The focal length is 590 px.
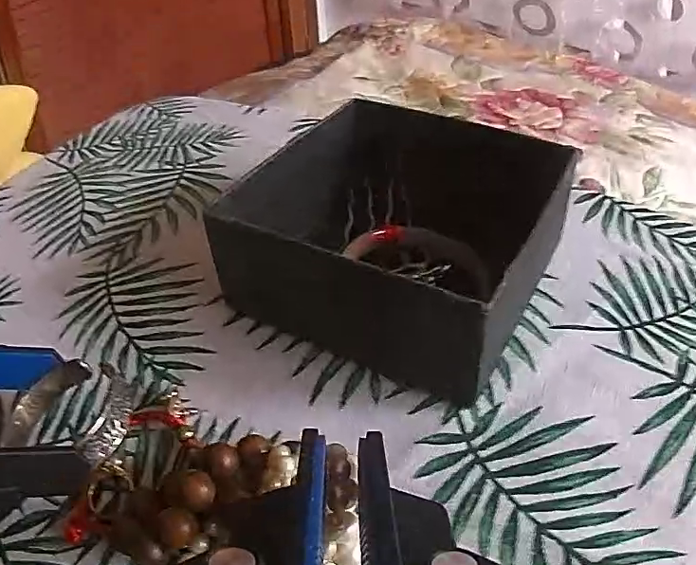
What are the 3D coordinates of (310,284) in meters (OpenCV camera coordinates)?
(-0.015, 0.001, 0.227)

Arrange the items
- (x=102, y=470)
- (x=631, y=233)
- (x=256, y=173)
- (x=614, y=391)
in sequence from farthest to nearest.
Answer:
(x=631, y=233) → (x=256, y=173) → (x=614, y=391) → (x=102, y=470)

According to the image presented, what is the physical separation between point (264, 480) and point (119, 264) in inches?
7.39

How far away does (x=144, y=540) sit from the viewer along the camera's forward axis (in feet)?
0.573

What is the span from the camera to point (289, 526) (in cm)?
9.0

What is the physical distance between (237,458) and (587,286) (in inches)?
7.46

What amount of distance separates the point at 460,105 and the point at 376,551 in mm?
1104

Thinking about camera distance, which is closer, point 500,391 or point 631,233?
point 500,391

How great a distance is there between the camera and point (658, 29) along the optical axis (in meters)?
1.643

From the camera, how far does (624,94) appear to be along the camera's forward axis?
115.5 cm

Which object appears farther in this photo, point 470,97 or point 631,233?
point 470,97

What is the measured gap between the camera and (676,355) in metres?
0.235

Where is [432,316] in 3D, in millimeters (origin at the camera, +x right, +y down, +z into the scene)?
(29, 12, 201)

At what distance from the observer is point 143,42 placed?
103.0cm

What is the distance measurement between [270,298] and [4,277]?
187mm

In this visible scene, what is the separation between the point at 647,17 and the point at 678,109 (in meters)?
0.787

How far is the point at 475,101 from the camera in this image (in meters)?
1.115

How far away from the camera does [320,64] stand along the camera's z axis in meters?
1.184

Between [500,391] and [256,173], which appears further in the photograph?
[256,173]

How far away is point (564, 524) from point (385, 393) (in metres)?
0.089

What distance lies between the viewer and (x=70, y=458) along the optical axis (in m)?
0.160

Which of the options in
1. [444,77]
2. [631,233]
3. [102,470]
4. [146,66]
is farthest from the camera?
[444,77]

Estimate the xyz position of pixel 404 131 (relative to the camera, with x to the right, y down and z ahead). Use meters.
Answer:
(0.030, -0.081, 0.307)
